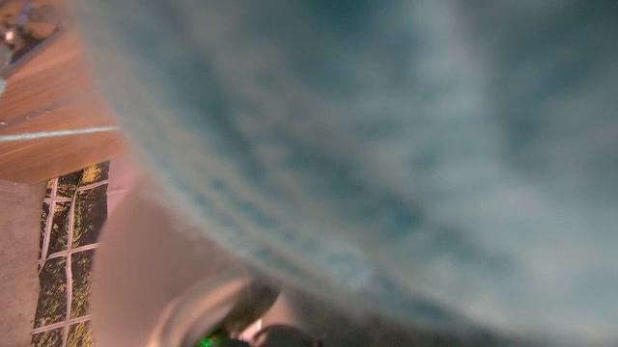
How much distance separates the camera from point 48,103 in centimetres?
53.3

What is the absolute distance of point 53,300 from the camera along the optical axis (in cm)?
65.4

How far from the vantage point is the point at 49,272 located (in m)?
0.686

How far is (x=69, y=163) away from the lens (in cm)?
76.0

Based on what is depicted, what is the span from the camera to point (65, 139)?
2.145ft

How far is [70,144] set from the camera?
2.223 feet

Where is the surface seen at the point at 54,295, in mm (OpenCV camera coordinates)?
(-764, 327, 658)

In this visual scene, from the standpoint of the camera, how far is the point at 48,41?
1.362 feet

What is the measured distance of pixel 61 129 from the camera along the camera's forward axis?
2.019 ft

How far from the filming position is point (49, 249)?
722mm
